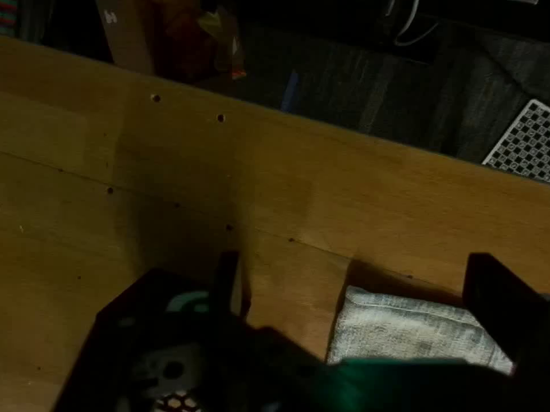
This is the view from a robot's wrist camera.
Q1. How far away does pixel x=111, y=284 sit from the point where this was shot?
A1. about 562 mm

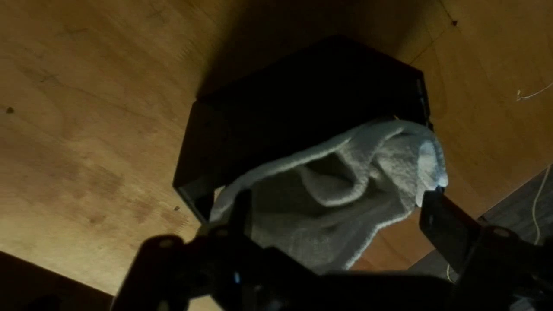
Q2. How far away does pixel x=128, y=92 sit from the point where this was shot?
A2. about 263 mm

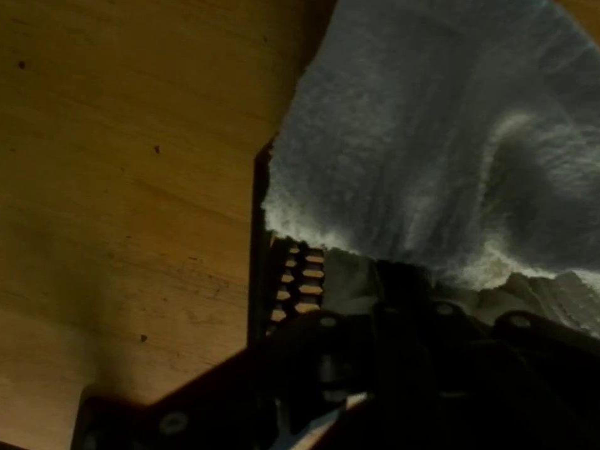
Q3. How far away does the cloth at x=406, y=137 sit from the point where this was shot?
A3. about 130 mm

